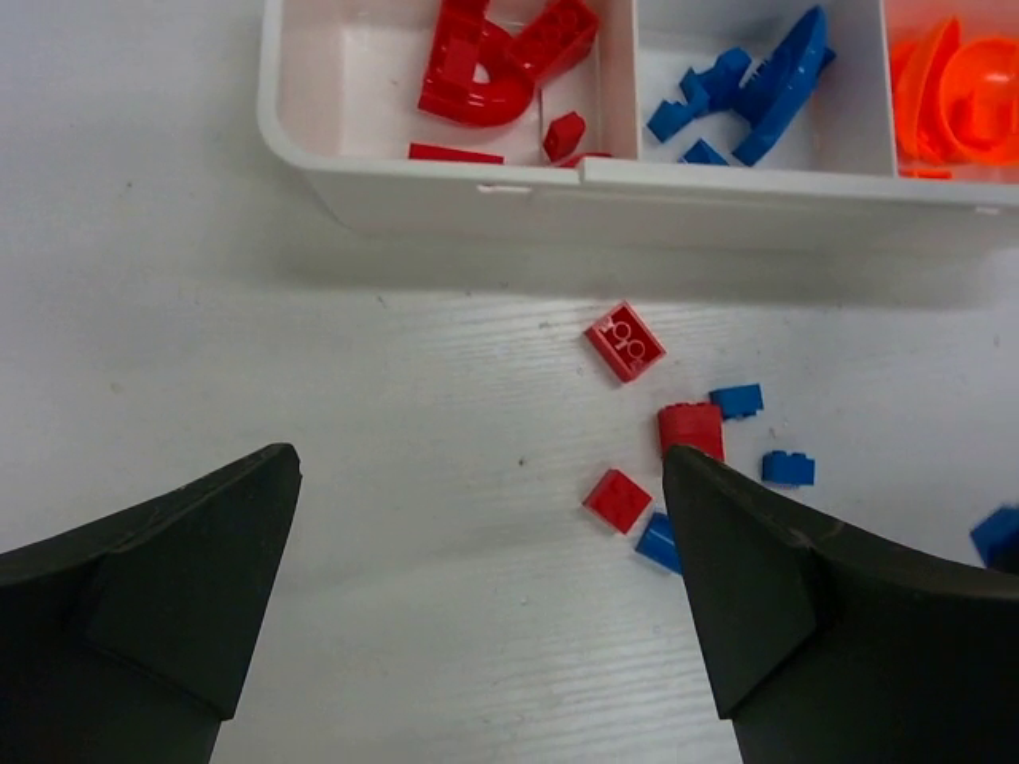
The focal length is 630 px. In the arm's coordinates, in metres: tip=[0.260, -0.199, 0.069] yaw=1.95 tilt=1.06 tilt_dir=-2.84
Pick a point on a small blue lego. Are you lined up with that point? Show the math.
Small blue lego: at (784, 468)
Going straight down, the gripper lands at: (472, 469)
Error right in the image ≈ 0.110 m
Error up in the image ≈ -0.001 m
Image right, in the arm's axes = (cos(yaw), sin(yaw)) = (cos(1.95), sin(1.95)) = (-0.370, 0.929)
Image up, in the arm's axes = (-sin(yaw), cos(yaw)) = (-0.929, -0.370)
Move = error right × image right + error up × image up = 0.110 × (-0.370, 0.929) + (-0.001) × (-0.929, -0.370) = (-0.040, 0.103) m
New position = tip + move = (0.260, -0.199) + (-0.040, 0.103) = (0.220, -0.096) m
Length of the move = √((-0.040)² + 0.103²) = 0.110 m
Lined up (within 0.02 m)? 0.110 ≥ 0.02, so no
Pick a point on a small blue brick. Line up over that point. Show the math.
Small blue brick: at (656, 545)
Going straight down, the gripper lands at: (472, 469)
Error right in the image ≈ 0.062 m
Error up in the image ≈ -0.026 m
Image right, in the arm's axes = (cos(yaw), sin(yaw)) = (cos(1.95), sin(1.95)) = (-0.370, 0.929)
Image up, in the arm's axes = (-sin(yaw), cos(yaw)) = (-0.929, -0.370)
Move = error right × image right + error up × image up = 0.062 × (-0.370, 0.929) + (-0.026) × (-0.929, -0.370) = (0.001, 0.067) m
New position = tip + move = (0.260, -0.199) + (0.001, 0.067) = (0.261, -0.132) m
Length of the move = √(0.001² + 0.067²) = 0.067 m
Lined up to begin with (within 0.02 m)? 0.067 ≥ 0.02, so no
